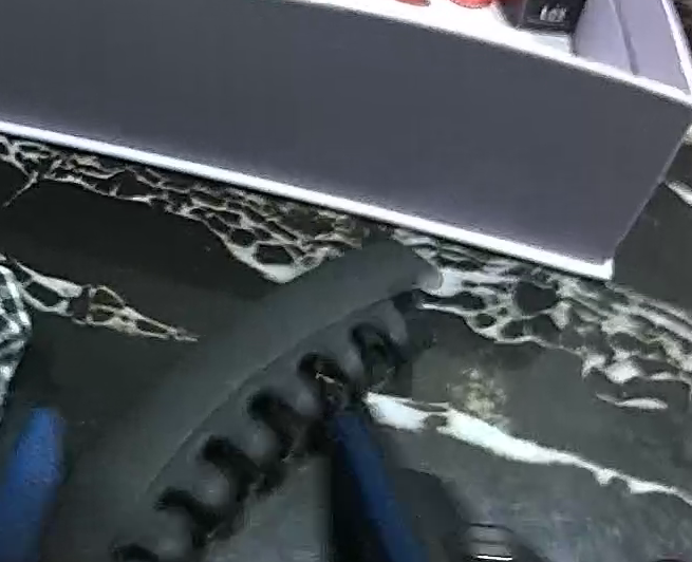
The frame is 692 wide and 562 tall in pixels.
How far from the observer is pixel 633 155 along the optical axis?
0.441 feet

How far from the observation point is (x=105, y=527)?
0.10m

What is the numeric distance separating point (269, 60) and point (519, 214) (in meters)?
0.07

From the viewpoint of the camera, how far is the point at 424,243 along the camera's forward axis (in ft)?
0.54

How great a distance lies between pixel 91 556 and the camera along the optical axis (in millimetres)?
95

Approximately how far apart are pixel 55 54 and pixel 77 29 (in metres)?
0.01

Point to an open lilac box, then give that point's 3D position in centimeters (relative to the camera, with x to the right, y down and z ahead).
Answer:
(263, 92), at (-1.8, -4.3, 14.3)

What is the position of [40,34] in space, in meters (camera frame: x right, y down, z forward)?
(-0.073, -0.061, 0.139)

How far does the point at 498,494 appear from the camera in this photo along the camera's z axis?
0.429 ft

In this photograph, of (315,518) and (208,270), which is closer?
(315,518)

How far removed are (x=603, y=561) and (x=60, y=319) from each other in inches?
5.28

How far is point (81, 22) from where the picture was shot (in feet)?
0.44

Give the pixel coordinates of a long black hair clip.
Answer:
[263, 399]

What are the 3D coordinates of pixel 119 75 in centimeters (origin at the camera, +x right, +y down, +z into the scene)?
(-5.4, -5.0, 14.6)

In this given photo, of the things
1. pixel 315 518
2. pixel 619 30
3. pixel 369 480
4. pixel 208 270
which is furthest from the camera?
pixel 619 30

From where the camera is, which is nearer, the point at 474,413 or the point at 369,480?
the point at 369,480

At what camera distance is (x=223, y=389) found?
115mm

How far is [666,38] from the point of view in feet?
0.46

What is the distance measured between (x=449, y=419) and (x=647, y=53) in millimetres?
106
